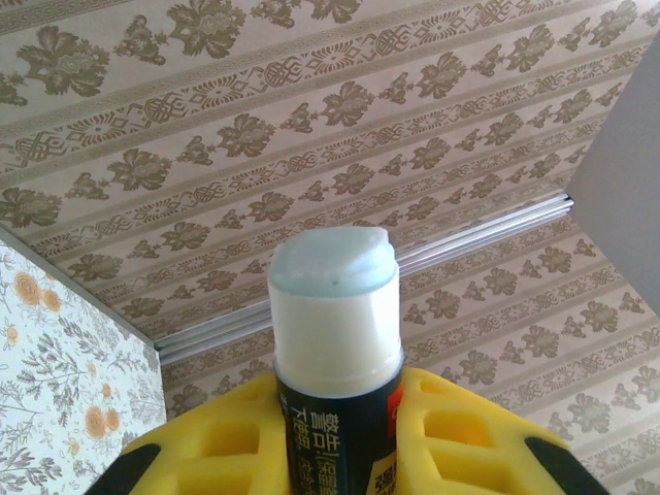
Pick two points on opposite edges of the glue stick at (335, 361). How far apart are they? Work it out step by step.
Physical span ≈ 2.3 cm
Edges: (275, 365), (403, 358)
Apparent span = √((403 - 275)² + (365 - 358)²) = 128 px
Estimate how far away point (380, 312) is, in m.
0.067
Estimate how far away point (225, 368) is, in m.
0.805
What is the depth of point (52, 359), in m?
0.454
